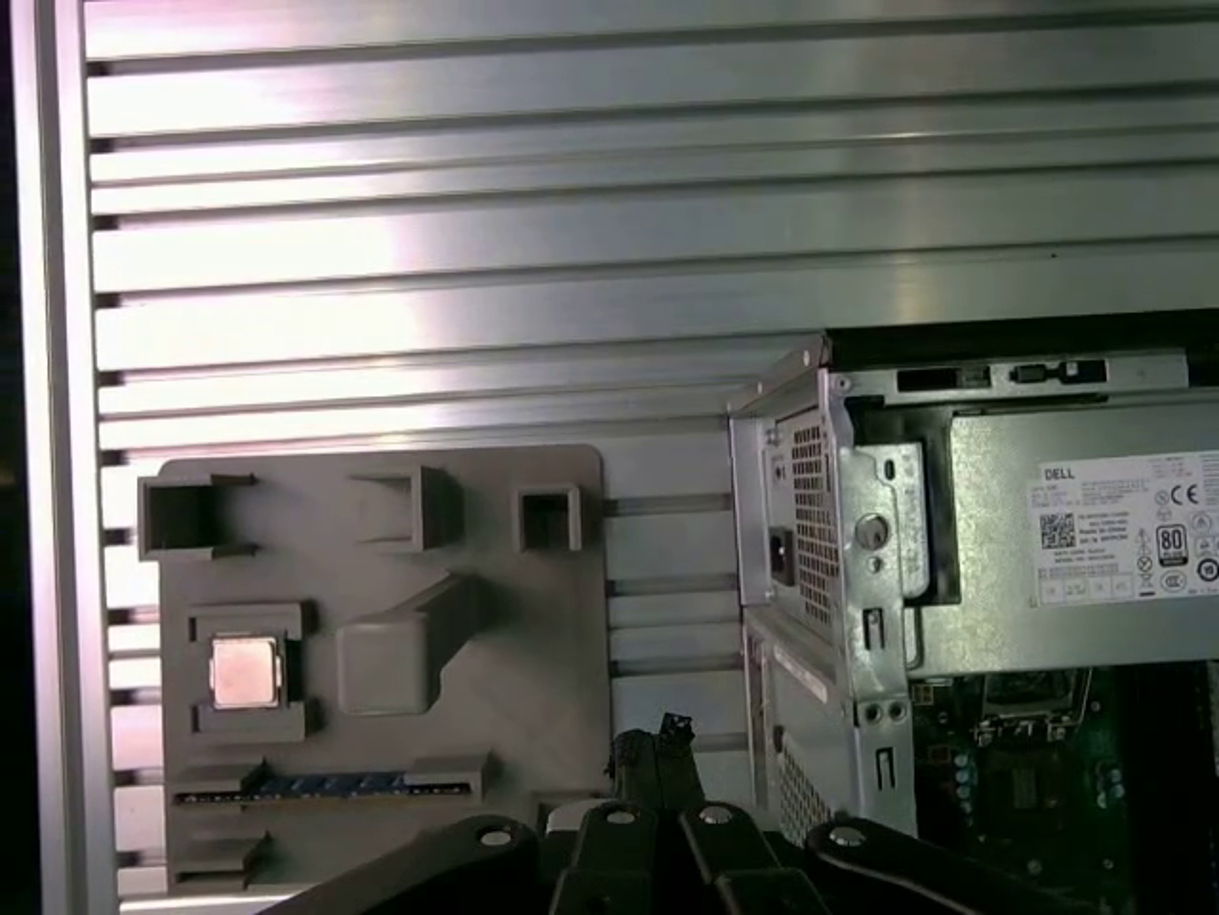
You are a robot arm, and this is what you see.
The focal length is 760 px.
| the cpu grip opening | 3.3 cm |
